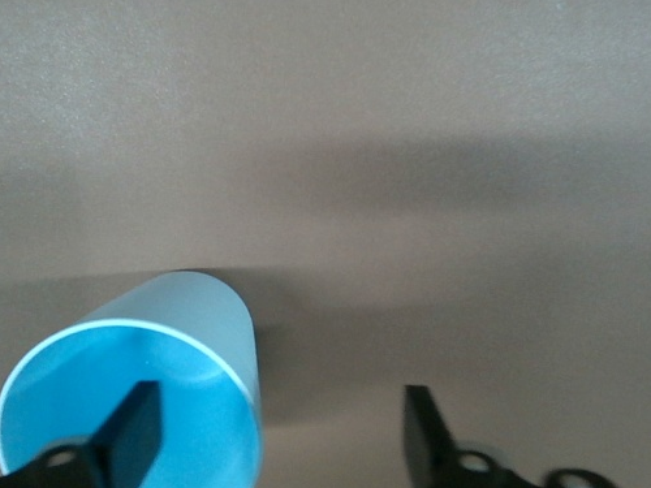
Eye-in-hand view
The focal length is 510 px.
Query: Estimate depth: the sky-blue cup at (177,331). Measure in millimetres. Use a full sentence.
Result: The sky-blue cup at (177,331) appears at a camera distance of 140 millimetres.
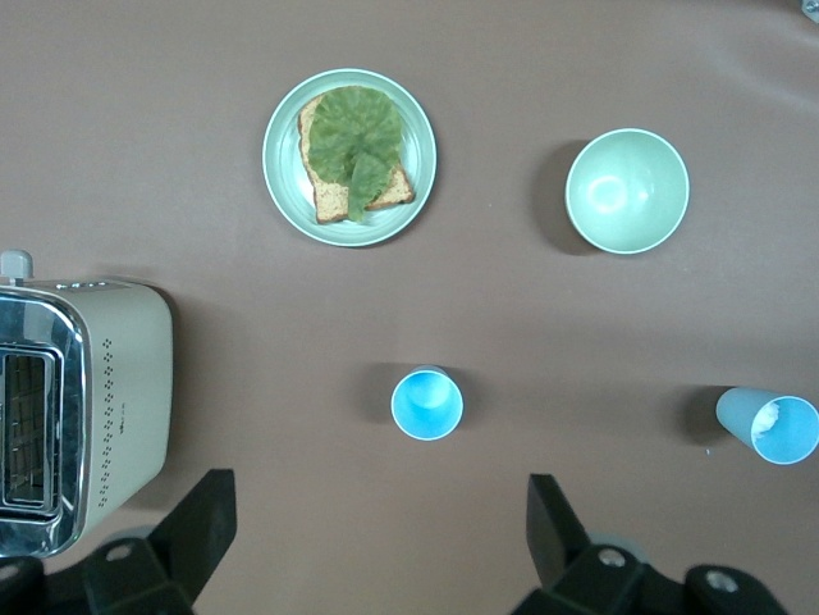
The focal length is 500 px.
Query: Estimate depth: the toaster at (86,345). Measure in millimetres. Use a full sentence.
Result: The toaster at (86,345) appears at a camera distance of 440 millimetres.
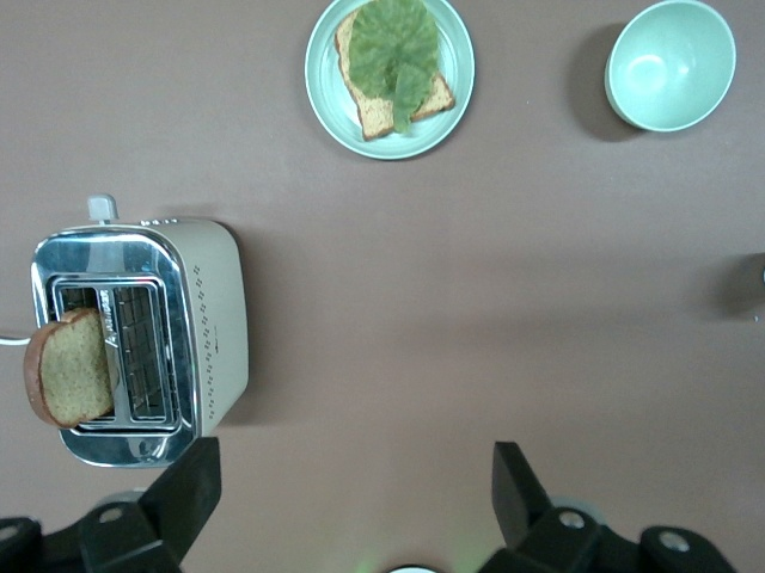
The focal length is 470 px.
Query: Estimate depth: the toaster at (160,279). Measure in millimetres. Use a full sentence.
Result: The toaster at (160,279) appears at a camera distance of 439 millimetres.
